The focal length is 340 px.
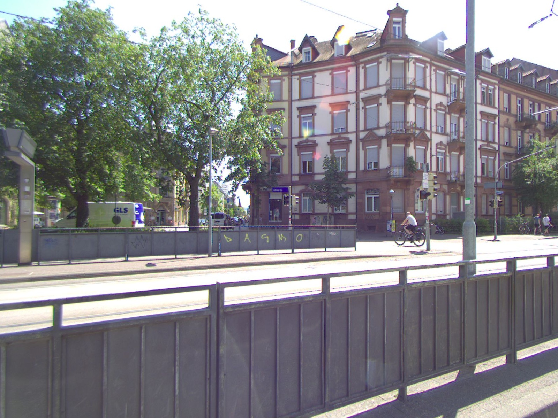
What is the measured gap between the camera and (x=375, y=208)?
30.5m

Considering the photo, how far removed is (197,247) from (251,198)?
971 inches

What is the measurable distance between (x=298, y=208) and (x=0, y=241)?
86.4 ft

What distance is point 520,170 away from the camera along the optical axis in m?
32.7

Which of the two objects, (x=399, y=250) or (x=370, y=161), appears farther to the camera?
(x=370, y=161)

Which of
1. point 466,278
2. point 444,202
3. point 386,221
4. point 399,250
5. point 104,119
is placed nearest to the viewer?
point 466,278

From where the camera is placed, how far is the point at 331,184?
28.1 metres

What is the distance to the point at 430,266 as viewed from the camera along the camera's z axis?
386 inches

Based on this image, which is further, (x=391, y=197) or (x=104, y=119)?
(x=391, y=197)

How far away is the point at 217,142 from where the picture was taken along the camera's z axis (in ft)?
57.2

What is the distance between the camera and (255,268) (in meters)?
9.55

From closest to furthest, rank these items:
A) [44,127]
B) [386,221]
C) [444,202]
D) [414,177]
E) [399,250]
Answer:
1. [399,250]
2. [44,127]
3. [386,221]
4. [414,177]
5. [444,202]

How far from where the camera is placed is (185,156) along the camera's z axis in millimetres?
21444

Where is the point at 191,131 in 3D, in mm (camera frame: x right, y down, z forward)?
(-4742, -4086, 19093)

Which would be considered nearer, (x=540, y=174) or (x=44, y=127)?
(x=44, y=127)

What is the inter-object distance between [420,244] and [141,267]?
13.3 m

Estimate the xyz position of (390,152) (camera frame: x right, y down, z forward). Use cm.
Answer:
(987, -477, 2984)

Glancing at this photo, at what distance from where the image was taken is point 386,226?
86.9 ft

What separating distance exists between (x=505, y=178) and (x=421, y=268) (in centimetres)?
3489

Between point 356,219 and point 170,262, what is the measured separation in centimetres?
2379

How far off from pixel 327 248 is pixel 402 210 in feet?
60.6

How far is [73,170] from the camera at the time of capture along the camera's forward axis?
64.5ft

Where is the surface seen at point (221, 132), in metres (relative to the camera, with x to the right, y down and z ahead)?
(-3.07, -3.94, 18.66)
